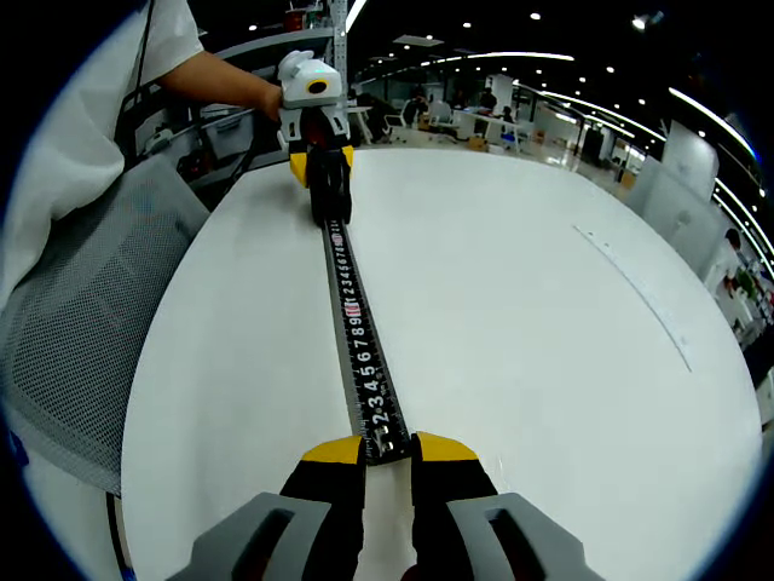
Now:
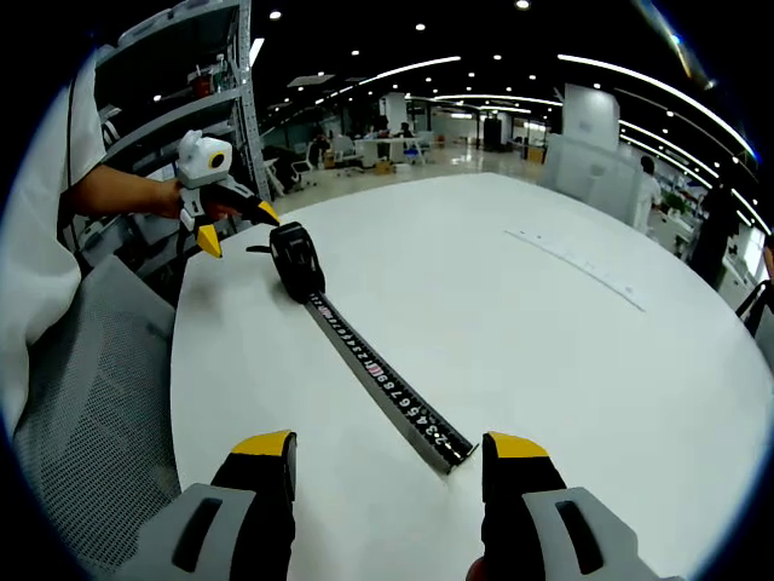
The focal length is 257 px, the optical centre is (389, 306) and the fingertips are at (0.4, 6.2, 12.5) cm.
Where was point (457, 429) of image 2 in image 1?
[404, 413]
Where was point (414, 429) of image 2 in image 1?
[355, 393]
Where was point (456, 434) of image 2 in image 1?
[400, 419]
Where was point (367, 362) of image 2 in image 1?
[349, 299]
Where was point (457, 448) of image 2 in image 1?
[393, 437]
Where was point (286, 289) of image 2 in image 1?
[311, 212]
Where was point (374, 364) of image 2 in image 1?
[355, 304]
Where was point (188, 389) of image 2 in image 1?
[183, 285]
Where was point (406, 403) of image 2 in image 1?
[365, 358]
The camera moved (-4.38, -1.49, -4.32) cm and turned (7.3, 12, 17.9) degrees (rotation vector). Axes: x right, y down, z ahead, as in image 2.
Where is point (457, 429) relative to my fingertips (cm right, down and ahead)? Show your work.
Match in image 1: (404, 413)
Lens distortion: too large to triangulate
Depth by eye ≈ 17.0 cm
Right of the camera ≈ 5.0 cm
Down from the camera ≈ 9.0 cm
Offset = (right, down, depth) - fingertips = (5.0, 9.0, 17.0) - (0.4, 6.2, 12.5) = (4.6, 2.8, 4.5) cm
Would closing now pinch that exact spot? no
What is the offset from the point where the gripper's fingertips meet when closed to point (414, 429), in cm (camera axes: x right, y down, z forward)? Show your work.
Match in image 1: (355, 393)
Lens distortion: small
Without the rotation = (355, 393) rotated by (-7.3, -12, -17.9) degrees = (333, 451)
Shift in x = 333 - 414 = -81 px
Pixels from centre = 333 - 389 = -56 px
Depth = (focal length × move right - pixels from centre × move ahead) / shift = (257 × (-4.38) - (-56) × (-4.32)) / (-81) = (-1125.66 - 241.92) / (-81) = -1367.58 / (-81) = 16.9 cm
Right of the camera ≈ 1.7 cm
Down from the camera ≈ 8.8 cm
Offset = (right, down, depth) - fingertips = (1.7, 8.8, 16.9) - (0.4, 6.2, 12.5) = (1.3, 2.6, 4.4) cm
Would closing now pinch that exact spot? no
